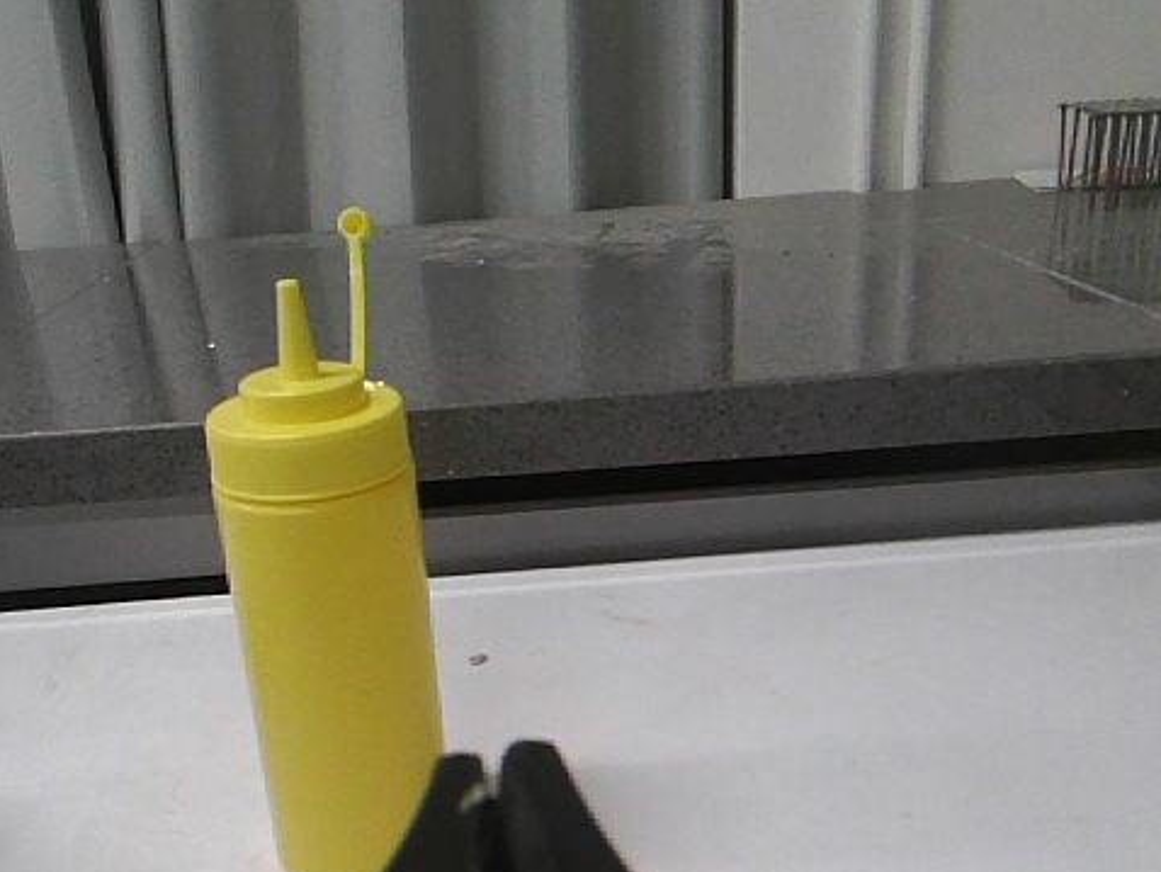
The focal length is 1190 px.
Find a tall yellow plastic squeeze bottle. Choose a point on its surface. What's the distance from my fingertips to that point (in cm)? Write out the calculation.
Where the fingertips would meet: at (519, 836), depth ≈ 11.7 cm
Tall yellow plastic squeeze bottle: at (326, 661), depth ≈ 35.6 cm
Ahead = object depth − fingertip depth = 35.6 − 11.7 = 23.9 cm
Right of the fingertips ≈ -5.6 cm
Down from the fingertips ≈ 1.2 cm
Straight-line distance = √(ahead² + right² + down²) = √(23.9² + (-5.6)² + 1.2²) = 24.6 cm
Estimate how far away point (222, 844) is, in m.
0.419
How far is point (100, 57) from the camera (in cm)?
113.4
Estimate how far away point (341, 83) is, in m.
1.161
